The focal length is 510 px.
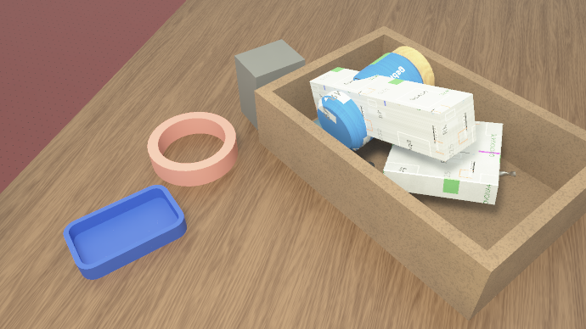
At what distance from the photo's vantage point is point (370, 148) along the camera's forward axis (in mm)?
584

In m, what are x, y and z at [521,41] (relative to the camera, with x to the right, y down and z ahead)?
(0.327, -0.175, 0.739)

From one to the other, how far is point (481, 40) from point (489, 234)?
36.1 cm

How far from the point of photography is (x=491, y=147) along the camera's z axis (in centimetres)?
49.4

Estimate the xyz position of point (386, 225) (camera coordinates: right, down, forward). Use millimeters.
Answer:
(86, 56, 466)

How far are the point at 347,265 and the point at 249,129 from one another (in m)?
0.225

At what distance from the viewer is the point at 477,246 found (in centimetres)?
39.8

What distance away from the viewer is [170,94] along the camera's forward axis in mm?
673

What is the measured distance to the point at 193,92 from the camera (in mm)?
676

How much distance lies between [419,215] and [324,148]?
116 millimetres

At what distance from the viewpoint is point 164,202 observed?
53.4cm

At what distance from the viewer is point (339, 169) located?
485mm

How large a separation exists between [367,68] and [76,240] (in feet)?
1.114

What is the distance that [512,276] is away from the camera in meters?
0.448

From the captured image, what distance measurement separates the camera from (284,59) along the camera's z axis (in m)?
0.578

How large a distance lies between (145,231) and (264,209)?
122 millimetres

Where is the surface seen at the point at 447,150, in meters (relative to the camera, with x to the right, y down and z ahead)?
(0.127, -0.011, 0.421)

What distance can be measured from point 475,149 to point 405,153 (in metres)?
0.066
